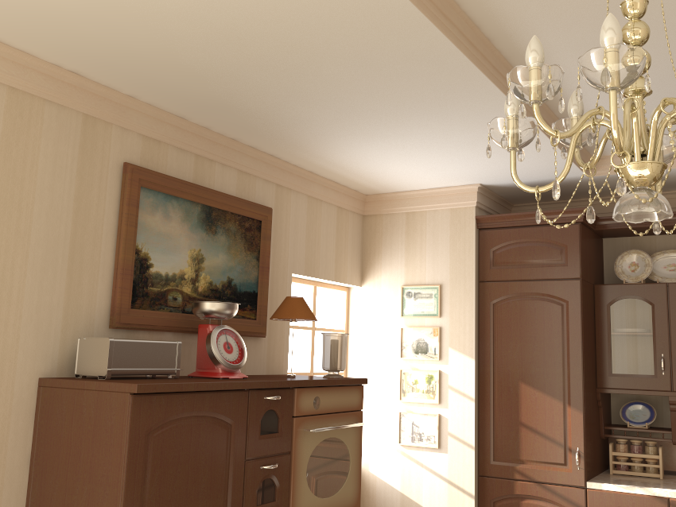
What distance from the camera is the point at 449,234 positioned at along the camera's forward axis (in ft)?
14.1

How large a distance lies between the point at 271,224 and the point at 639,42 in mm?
2660

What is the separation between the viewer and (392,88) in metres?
2.75

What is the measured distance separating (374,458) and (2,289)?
2588mm

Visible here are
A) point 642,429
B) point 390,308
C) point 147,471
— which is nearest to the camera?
point 147,471

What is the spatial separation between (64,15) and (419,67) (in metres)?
1.20

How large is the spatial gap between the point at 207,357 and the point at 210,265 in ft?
1.72

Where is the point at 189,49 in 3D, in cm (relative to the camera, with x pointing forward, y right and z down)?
(247, -52, -71)

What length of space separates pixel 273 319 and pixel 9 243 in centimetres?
136

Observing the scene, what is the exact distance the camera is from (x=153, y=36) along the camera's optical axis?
2.38 meters

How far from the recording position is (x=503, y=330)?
4075 mm

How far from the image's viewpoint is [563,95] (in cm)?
302

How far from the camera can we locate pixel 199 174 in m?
3.35

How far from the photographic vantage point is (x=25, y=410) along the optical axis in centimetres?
255

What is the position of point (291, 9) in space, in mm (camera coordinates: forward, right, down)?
(2152, -142, -748)

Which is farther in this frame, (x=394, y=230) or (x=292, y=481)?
(x=394, y=230)

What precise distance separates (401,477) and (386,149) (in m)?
2.01

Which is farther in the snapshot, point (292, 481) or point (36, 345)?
point (292, 481)

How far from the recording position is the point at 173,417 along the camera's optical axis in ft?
8.20

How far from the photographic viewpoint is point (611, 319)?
4.05 metres

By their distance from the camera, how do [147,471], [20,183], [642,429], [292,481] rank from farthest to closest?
[642,429], [292,481], [20,183], [147,471]

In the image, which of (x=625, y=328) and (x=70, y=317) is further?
(x=625, y=328)

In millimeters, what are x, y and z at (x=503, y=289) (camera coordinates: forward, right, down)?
(4104, 972, 212)
